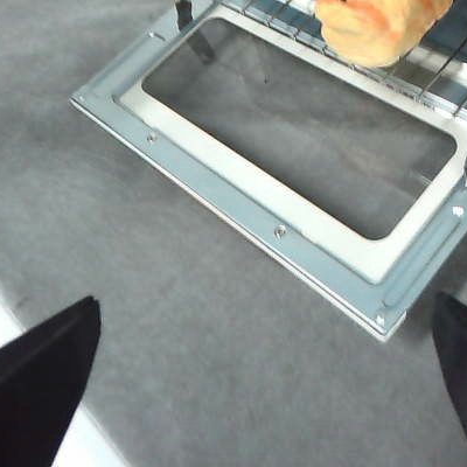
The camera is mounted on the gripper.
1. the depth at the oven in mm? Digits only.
378
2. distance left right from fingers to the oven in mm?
65 right
